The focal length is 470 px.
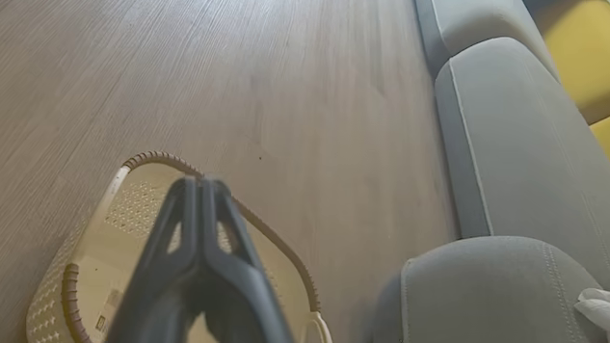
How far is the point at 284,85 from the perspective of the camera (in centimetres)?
107.8

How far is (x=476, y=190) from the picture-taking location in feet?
4.713

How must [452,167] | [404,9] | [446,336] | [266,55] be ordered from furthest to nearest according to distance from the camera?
[404,9] > [452,167] > [266,55] > [446,336]

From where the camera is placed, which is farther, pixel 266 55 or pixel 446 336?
pixel 266 55

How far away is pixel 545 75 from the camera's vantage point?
5.465 ft

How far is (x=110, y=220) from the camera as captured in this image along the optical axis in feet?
1.746

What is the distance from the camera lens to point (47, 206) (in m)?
0.519

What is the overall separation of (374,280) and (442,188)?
23.74 inches

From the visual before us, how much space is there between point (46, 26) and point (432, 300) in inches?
28.30

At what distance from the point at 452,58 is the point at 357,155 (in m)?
0.886

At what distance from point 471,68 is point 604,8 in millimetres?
1089

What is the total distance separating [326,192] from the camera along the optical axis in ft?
3.314

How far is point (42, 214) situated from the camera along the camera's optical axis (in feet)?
1.676

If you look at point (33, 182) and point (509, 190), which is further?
point (509, 190)

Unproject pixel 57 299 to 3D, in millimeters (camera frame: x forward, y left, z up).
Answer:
(370, 206, -108)

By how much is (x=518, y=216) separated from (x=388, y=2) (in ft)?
3.823

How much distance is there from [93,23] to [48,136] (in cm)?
24.3

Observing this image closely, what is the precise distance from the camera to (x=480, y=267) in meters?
0.771

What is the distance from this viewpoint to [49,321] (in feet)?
1.282

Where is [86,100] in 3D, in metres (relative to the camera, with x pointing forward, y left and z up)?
(0.627, 0.313, 0.101)

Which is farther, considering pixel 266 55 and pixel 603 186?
pixel 603 186

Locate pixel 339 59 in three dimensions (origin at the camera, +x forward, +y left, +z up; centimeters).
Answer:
(138.8, -9.5, 32.7)

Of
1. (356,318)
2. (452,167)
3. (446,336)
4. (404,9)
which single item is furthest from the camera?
(404,9)
